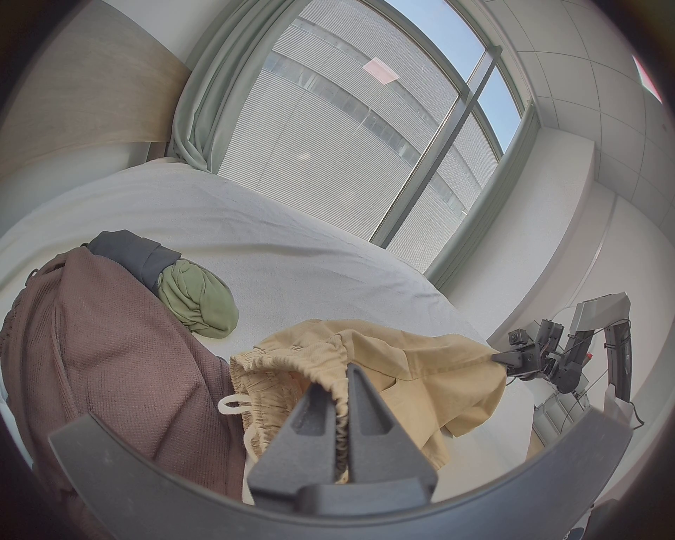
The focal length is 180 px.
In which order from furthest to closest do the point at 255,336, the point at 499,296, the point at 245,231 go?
the point at 499,296 → the point at 245,231 → the point at 255,336

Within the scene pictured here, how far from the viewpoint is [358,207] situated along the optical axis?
1.377m

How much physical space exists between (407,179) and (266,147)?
1.109m

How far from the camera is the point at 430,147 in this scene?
1.227 m

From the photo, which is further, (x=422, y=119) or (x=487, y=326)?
(x=487, y=326)

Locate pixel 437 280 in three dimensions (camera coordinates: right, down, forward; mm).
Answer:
(1106, 111, 1853)

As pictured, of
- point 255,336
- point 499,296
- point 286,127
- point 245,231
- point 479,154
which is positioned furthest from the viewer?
point 499,296

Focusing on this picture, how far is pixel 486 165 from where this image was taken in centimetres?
139.6

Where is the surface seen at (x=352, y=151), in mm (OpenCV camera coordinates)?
(104, -822, 1123)

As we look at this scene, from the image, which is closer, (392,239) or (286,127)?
(286,127)

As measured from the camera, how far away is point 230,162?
90.7 cm

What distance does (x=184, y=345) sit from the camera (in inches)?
6.00

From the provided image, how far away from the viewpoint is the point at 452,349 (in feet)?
0.781

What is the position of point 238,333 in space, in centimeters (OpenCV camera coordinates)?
(-14.1, 9.1, 23.3)

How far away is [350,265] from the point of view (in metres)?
0.708

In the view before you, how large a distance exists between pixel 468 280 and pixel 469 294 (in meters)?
0.159

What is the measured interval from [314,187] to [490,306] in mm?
2029

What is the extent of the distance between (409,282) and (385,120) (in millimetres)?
1146

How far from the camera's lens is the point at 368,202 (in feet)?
4.538

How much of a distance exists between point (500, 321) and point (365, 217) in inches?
67.41

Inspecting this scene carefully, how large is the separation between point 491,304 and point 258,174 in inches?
93.43

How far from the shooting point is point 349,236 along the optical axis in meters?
1.199
